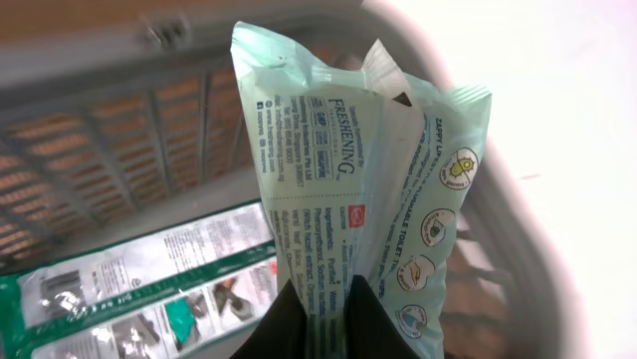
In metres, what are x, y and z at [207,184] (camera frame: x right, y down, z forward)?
(-0.135, 0.006, 0.383)

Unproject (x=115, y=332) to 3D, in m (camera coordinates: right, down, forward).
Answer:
(-0.199, 0.148, 0.311)

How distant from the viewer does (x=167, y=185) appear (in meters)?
0.328

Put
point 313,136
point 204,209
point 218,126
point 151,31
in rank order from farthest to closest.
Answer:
point 204,209
point 218,126
point 151,31
point 313,136

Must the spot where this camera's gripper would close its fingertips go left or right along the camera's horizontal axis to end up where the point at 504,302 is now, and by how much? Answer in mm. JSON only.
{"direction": "right", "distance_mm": 141}

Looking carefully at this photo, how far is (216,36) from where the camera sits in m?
0.192

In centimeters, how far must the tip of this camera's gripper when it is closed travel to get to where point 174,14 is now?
16.7

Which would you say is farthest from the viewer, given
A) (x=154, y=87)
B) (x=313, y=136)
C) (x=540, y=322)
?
(x=540, y=322)

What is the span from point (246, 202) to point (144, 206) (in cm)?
11.1

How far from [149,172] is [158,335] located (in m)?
0.169

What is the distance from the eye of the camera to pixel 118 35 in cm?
16.3

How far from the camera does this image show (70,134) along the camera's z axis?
0.607 ft

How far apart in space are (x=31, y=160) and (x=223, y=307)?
0.232m

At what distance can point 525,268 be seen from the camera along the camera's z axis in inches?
9.28

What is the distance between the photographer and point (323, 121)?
9.1cm

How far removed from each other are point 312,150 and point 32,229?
28.8cm

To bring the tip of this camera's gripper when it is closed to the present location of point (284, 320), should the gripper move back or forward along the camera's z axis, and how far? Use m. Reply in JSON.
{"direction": "back", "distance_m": 0.028}

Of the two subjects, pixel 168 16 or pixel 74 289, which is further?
pixel 74 289

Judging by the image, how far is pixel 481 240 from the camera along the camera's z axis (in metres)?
0.254

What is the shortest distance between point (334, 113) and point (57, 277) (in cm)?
35.3

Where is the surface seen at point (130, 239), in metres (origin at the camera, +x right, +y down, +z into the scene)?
(-0.202, 0.064, 0.342)

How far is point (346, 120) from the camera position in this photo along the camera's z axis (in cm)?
9.2

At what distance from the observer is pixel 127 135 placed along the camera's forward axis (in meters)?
0.215

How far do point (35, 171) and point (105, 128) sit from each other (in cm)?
5.0

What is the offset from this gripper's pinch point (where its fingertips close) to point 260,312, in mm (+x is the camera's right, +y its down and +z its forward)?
(-68, 116, 270)

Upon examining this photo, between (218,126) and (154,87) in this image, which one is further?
(218,126)
